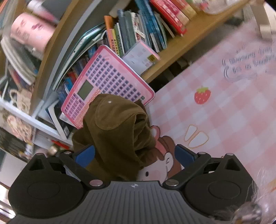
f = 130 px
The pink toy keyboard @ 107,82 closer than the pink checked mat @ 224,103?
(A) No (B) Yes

A

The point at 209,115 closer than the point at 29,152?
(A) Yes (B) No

A

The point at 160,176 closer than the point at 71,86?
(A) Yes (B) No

A

